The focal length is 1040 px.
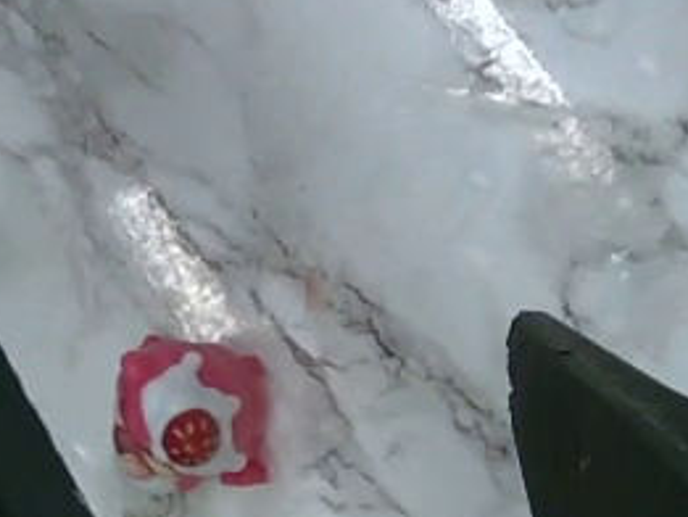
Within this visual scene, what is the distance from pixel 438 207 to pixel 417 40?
48mm

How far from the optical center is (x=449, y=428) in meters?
0.29

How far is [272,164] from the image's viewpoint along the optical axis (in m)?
0.30

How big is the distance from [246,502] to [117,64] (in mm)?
135

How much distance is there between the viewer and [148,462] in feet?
0.82

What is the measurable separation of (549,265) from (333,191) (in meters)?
0.06

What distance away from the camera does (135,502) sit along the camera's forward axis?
30.2 cm

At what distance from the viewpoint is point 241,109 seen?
30.2 centimetres

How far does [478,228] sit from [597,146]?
1.52 inches

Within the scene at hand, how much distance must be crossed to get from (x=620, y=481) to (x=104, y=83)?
0.782ft

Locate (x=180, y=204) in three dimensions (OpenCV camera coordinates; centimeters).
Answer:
(-4.9, -1.6, 30.3)

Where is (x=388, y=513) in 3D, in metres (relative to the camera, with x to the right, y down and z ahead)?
(0.012, 0.069, 0.290)

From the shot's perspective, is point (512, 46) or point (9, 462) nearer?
point (512, 46)

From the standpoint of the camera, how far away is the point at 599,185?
28.5 centimetres

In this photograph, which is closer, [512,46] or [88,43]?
[512,46]

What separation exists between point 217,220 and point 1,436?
95 millimetres

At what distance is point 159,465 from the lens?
0.24m

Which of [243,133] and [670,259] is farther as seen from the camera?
[243,133]

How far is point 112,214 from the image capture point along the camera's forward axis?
30.7cm

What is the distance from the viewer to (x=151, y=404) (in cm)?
24.1

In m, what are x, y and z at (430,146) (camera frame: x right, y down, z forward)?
(0.024, -0.032, 0.292)
